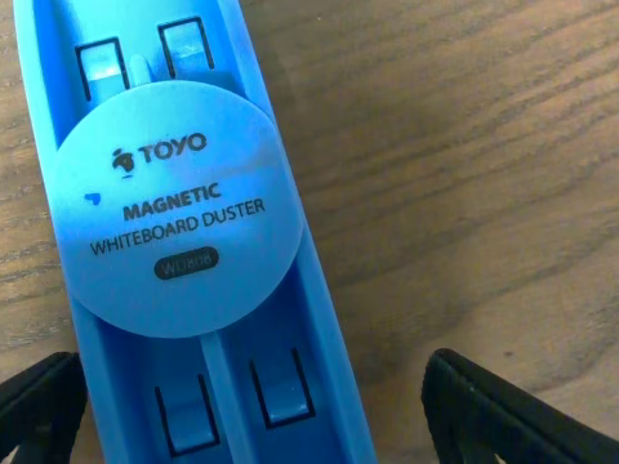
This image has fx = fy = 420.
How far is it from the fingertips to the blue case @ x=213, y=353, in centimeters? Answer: 1.6 cm away.
